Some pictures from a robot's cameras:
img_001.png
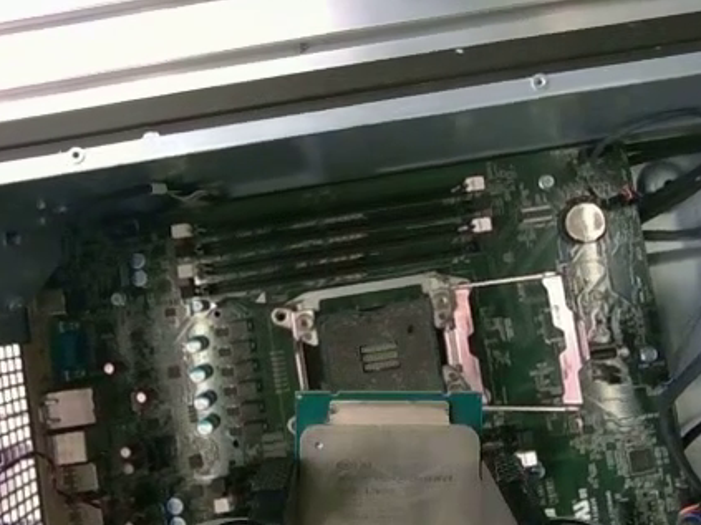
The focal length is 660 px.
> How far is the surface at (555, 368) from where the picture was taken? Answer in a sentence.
It's 335 mm away.
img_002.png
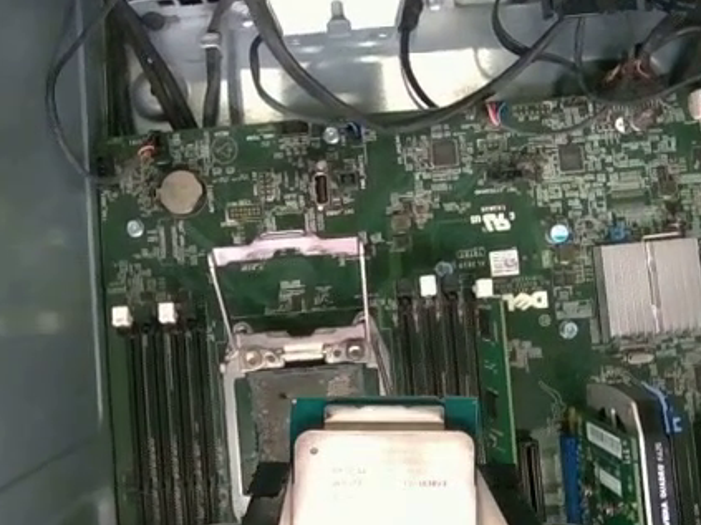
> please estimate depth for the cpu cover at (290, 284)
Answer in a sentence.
The cpu cover at (290, 284) sits about 303 mm away.
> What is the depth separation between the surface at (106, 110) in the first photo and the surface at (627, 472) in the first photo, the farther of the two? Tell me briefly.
Around 141 mm, I think.
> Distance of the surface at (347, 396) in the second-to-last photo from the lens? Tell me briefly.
Roughly 164 mm.
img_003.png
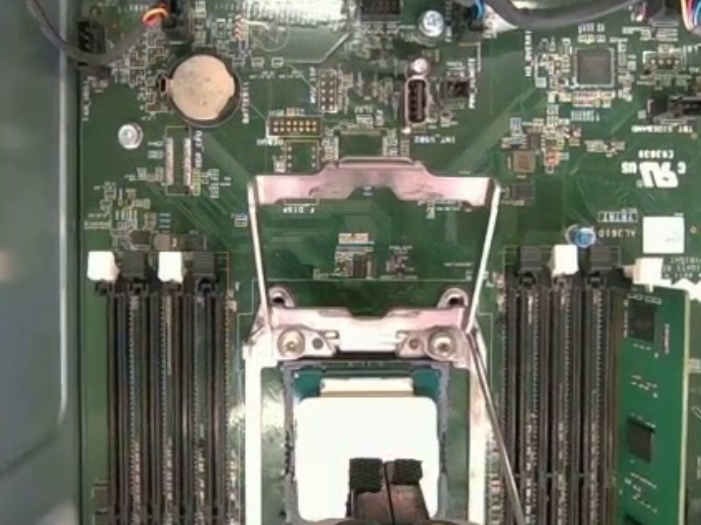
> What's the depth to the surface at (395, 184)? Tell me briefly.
Estimated at 202 mm.
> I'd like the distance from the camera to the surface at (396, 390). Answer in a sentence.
It's about 203 mm away.
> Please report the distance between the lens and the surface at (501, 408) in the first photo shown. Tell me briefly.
Around 333 mm.
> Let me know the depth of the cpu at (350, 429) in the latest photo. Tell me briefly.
Around 202 mm.
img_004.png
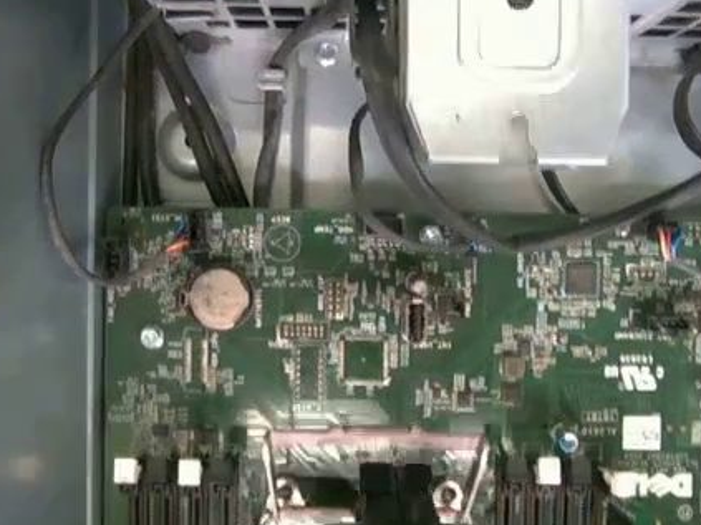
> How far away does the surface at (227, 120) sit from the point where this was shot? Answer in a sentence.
The camera is 237 mm from the surface at (227, 120).
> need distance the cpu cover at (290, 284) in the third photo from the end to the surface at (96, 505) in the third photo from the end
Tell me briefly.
Roughly 128 mm.
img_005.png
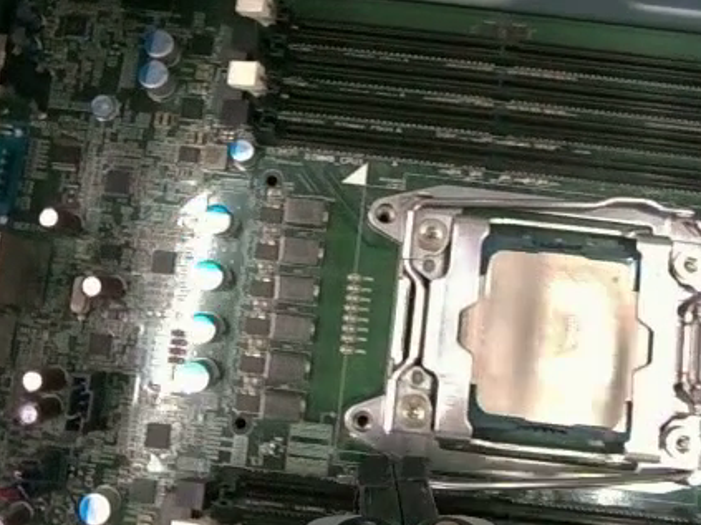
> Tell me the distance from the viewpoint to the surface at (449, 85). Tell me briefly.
Depth: 180 mm.
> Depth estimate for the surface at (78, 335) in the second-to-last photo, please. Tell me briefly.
211 mm, roughly.
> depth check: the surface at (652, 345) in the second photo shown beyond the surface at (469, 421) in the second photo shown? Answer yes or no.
Yes.
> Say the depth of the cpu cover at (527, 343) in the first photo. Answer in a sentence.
The depth is 336 mm.
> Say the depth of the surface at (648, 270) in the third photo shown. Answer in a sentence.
The camera is 187 mm from the surface at (648, 270) in the third photo shown.
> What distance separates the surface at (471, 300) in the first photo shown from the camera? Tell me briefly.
About 337 mm from the camera.
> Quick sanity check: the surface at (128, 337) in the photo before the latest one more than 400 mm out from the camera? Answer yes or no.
No.
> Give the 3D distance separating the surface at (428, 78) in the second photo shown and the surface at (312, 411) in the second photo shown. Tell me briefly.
Around 207 mm.
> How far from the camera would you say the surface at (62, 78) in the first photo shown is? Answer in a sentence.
Its depth is about 369 mm.
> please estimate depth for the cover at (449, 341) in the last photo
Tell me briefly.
171 mm.
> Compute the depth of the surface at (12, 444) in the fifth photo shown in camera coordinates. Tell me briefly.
Around 175 mm.
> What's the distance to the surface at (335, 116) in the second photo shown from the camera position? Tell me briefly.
315 mm.
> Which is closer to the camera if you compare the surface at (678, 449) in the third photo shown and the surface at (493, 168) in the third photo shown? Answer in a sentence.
The closer one is the surface at (678, 449) in the third photo shown.
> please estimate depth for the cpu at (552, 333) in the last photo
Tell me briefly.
Around 170 mm.
